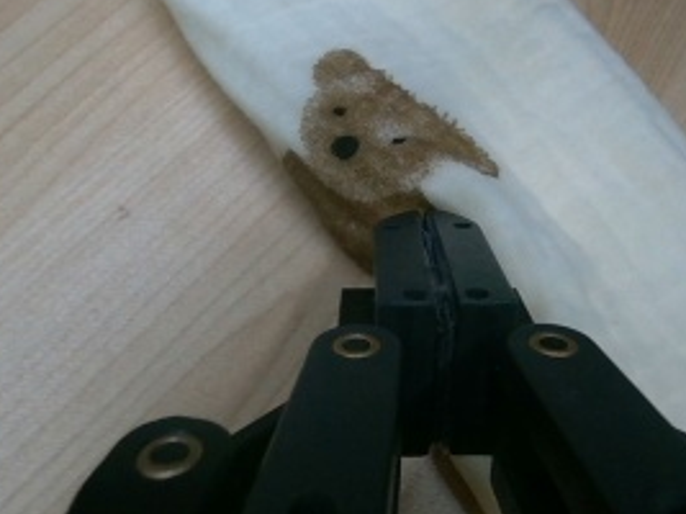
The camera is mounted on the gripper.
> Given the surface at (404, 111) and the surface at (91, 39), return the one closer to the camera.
surface at (404, 111)
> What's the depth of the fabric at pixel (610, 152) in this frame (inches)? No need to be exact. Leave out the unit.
4
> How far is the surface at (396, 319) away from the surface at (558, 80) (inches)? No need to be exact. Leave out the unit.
3
